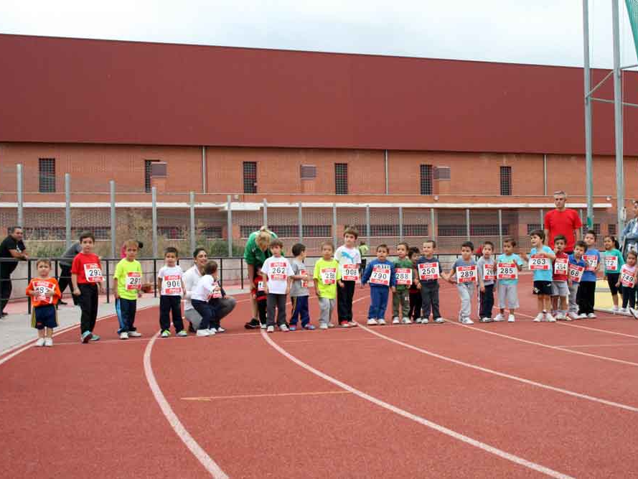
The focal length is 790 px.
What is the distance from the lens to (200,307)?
12.8 m

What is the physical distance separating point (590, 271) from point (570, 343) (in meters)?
4.17

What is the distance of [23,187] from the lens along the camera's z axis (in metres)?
20.1

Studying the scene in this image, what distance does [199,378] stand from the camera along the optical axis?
8.46 meters

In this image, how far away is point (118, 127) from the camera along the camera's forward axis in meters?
43.0

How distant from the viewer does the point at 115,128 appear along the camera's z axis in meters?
42.9

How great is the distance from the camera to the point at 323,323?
44.6 feet

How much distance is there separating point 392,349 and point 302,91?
37.1 metres

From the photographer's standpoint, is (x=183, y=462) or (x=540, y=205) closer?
(x=183, y=462)

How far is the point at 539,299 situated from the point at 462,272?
61.4 inches

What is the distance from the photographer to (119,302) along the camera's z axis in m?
12.4

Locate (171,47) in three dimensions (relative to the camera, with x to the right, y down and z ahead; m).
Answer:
(-8.25, -10.74, 44.46)

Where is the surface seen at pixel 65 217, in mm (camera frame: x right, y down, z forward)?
(-6860, -583, 21510)

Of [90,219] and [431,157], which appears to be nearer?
[90,219]

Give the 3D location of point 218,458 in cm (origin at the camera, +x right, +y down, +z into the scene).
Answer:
(-67, 145, 526)

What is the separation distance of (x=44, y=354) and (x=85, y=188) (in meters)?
13.7

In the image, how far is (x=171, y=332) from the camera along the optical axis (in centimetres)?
1337

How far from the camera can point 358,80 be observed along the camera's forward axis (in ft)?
155

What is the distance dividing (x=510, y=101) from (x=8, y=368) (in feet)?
148

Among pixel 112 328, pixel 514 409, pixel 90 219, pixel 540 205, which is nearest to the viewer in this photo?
pixel 514 409

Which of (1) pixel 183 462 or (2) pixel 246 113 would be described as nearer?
(1) pixel 183 462

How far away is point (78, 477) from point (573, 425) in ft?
11.8

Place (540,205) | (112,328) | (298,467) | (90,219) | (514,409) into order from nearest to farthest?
(298,467)
(514,409)
(112,328)
(90,219)
(540,205)
